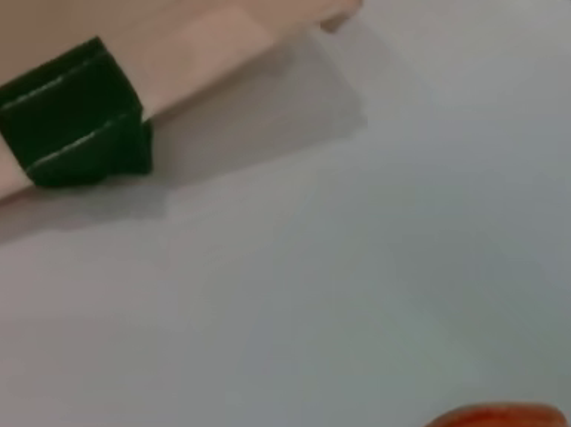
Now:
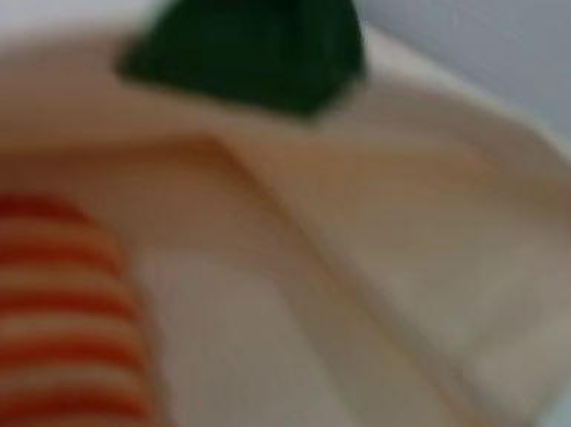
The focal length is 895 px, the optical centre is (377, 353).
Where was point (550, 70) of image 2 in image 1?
out of view
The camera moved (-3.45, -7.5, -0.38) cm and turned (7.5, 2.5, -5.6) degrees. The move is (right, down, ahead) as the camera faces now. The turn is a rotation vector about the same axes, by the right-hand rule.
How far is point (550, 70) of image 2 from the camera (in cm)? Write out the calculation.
Match in image 1: out of view, so can't triangulate
Estimated depth ≈ 38.7 cm
